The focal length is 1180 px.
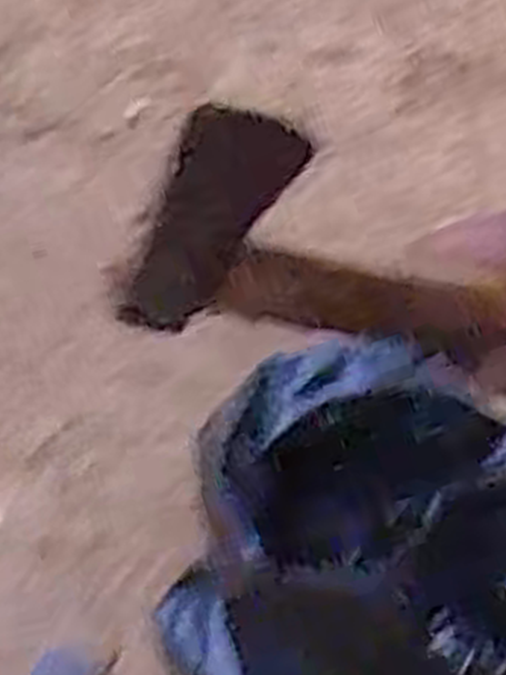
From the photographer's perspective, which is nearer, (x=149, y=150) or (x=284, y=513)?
(x=284, y=513)

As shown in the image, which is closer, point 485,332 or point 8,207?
point 485,332

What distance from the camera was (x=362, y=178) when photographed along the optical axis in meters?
0.795

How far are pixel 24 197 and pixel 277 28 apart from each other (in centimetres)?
25.2

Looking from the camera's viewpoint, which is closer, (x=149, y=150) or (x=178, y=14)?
(x=149, y=150)

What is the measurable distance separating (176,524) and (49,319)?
6.29 inches

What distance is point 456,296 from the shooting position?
1.463ft

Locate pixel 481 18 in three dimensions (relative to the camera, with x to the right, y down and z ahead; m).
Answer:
(0.169, -0.236, 0.924)

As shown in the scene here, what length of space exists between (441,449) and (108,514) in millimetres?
166

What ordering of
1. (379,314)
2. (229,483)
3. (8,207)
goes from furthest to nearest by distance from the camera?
(8,207) > (229,483) > (379,314)

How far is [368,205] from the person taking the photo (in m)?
0.780

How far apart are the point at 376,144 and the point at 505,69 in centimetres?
13.3

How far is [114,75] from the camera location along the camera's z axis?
33.30 inches

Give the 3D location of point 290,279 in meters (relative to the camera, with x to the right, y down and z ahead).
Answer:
(0.013, -0.020, 0.421)

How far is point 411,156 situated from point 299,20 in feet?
0.524

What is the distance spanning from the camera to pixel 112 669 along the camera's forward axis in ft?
1.635

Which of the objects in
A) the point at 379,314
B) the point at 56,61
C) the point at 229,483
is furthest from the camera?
the point at 56,61

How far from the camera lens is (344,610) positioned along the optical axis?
0.509 m

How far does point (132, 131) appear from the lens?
0.805 m

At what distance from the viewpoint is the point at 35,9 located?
877 millimetres

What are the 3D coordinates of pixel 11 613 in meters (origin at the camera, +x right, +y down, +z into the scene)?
(-0.112, 0.128, 0.533)

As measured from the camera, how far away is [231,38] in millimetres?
883

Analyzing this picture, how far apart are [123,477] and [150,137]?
0.295 metres
